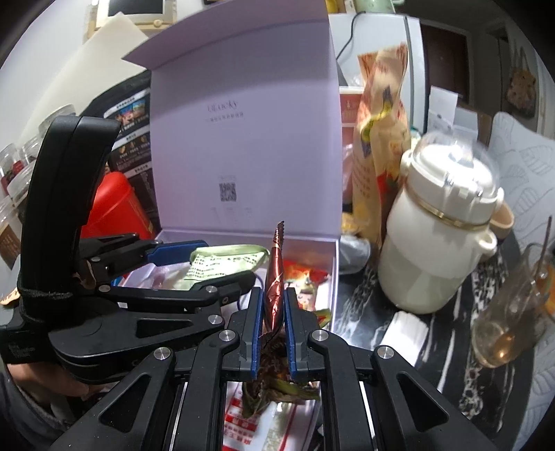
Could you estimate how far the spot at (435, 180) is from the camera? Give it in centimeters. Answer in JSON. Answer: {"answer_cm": 10.2}
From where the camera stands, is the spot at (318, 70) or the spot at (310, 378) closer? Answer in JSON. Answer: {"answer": "spot at (310, 378)"}
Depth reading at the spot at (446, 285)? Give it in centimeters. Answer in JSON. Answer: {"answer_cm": 12.6}
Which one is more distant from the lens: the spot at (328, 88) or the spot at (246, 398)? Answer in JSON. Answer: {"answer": "spot at (328, 88)"}
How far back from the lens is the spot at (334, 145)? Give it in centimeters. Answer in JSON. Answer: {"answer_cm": 16.4}
